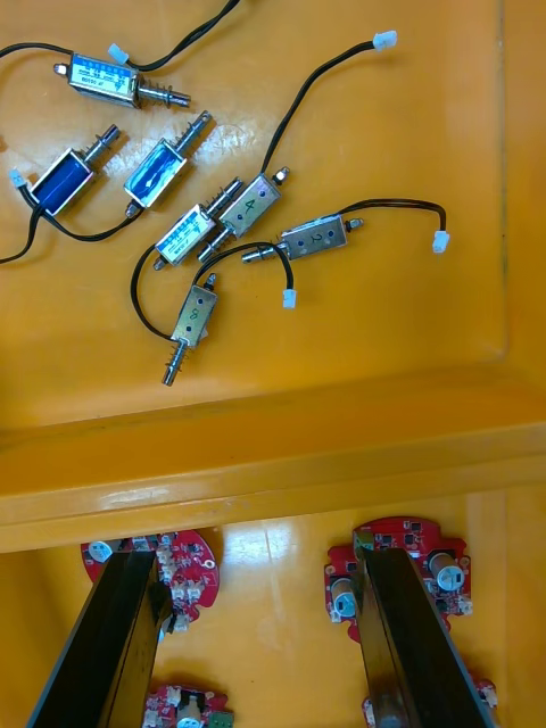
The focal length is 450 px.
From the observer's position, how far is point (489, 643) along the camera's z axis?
0.302 meters

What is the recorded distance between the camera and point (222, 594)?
0.963 ft

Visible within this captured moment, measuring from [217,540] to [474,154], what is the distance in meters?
0.261

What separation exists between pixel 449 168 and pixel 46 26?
200mm

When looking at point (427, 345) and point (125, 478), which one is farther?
point (427, 345)

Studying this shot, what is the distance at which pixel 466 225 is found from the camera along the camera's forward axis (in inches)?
8.85

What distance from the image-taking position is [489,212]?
0.223 metres

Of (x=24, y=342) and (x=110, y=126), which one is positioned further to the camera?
(x=24, y=342)

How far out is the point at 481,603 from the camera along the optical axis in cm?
29.2

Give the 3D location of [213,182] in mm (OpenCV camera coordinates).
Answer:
(-24, -84, 221)

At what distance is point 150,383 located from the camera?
0.252 meters

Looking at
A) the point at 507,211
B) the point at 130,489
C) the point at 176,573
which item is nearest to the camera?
the point at 130,489

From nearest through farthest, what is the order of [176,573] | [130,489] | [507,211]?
[130,489] < [507,211] < [176,573]

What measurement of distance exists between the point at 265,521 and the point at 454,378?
0.463 feet

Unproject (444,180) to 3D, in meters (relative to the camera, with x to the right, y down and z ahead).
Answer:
(0.090, -0.085, 0.219)

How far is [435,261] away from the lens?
0.754ft

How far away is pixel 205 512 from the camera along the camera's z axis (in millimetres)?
201

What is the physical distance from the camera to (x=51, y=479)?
0.682 ft

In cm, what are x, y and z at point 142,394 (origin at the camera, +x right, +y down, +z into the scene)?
(-6.8, 2.3, 25.4)

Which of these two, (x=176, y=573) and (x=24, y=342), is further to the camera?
(x=176, y=573)

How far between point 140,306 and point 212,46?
129 mm

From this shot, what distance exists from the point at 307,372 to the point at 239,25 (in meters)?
0.171

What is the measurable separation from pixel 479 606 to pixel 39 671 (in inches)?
11.31
